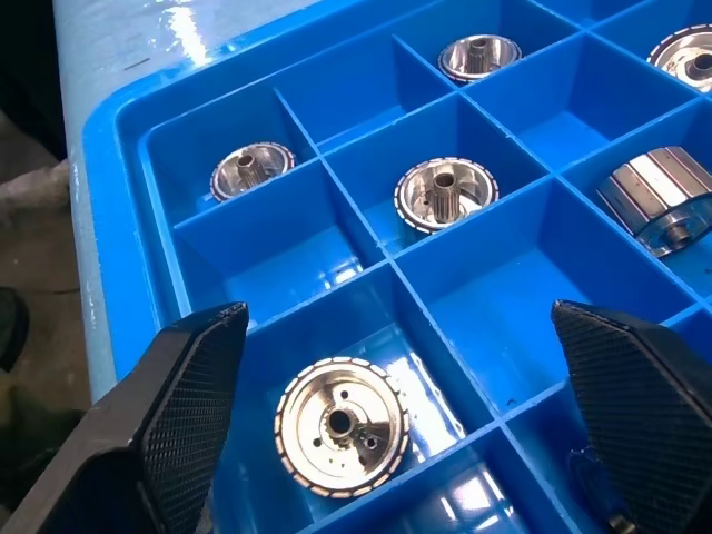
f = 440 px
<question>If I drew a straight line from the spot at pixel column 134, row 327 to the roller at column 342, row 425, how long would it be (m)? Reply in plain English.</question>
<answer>0.061 m or so.</answer>
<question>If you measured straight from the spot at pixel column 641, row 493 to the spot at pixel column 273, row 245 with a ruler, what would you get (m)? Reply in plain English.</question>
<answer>The distance is about 0.137 m.</answer>
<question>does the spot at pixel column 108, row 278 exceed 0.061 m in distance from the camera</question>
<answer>yes</answer>
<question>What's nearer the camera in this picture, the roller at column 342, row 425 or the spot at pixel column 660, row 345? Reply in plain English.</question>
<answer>Going with the spot at pixel column 660, row 345.</answer>
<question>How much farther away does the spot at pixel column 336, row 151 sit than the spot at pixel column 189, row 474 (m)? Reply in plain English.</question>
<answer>0.089 m behind.</answer>
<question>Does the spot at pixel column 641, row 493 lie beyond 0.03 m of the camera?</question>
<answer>yes</answer>
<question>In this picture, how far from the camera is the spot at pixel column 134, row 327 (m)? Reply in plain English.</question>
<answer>It's roughly 0.113 m from the lens.</answer>
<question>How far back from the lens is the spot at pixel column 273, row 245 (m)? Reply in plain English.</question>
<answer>The depth is 0.175 m.</answer>
